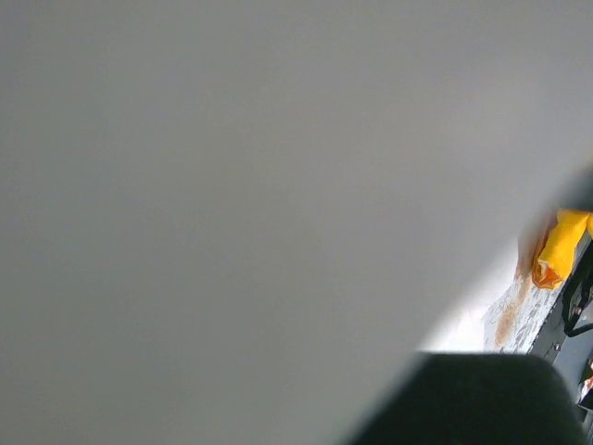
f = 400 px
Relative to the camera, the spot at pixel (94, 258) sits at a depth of 10.2 centimetres.
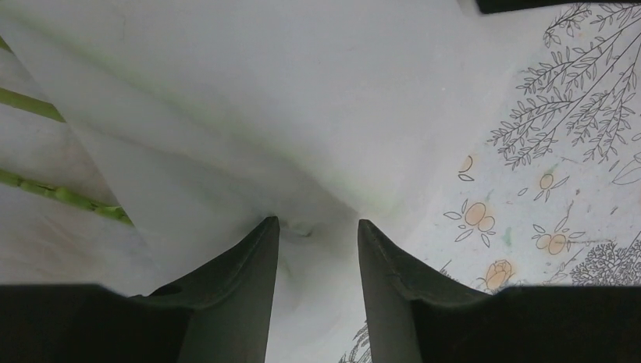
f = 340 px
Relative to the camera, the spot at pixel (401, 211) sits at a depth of 16.2 centimetres.
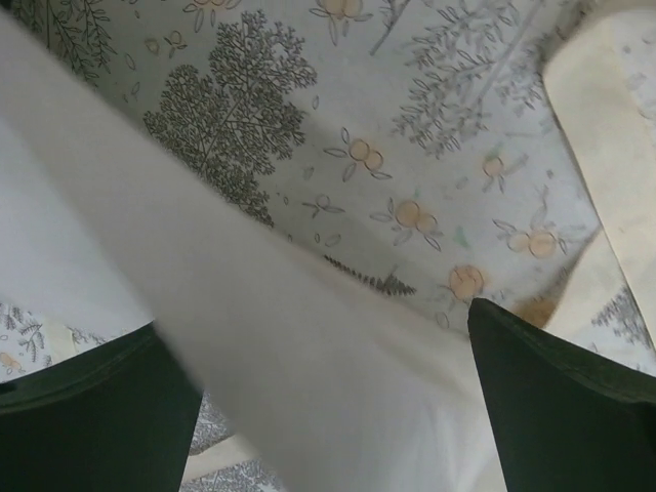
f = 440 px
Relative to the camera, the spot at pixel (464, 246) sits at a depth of 20.2 centimetres.
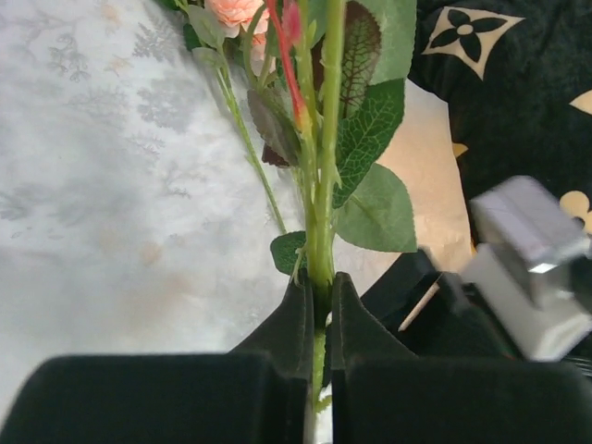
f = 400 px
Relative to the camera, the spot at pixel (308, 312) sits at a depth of 10.0 centimetres.
